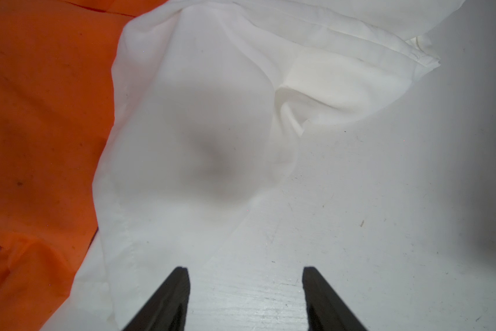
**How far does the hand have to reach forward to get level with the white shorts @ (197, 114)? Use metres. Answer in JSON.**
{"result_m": 0.089}

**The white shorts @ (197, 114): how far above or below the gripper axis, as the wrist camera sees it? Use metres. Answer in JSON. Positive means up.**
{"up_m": 0.052}

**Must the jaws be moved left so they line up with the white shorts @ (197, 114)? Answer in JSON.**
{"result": true}

